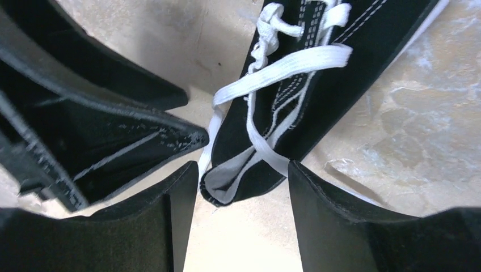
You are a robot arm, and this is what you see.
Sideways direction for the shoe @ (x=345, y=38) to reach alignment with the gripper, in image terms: left.
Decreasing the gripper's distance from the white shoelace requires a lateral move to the right.
